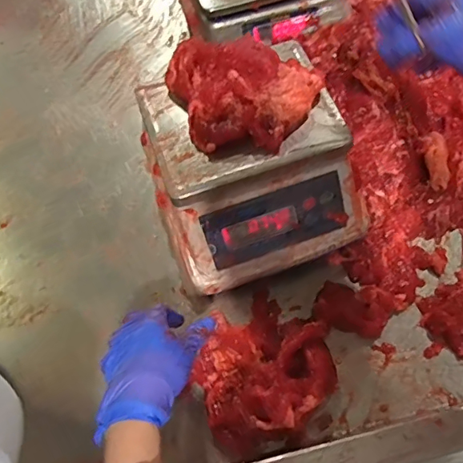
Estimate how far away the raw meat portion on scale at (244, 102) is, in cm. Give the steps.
Edges: (165, 84), (324, 84)
Physical size ≈ 17.1 cm
Apparent size = 324 - 165 = 159 px
Focal length ≈ 490 px
Depth = focal length × physical size / apparent size = 490 × 17.1 / 159 = 52.7 cm
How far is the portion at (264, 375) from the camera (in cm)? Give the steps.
Edges: (190, 381), (323, 323)
Physical size ≈ 16.1 cm
Apparent size = √((323 - 190)² + (381 - 323)²) = 145 px
Depth = focal length × physical size / apparent size = 490 × 16.1 / 145 = 54.4 cm
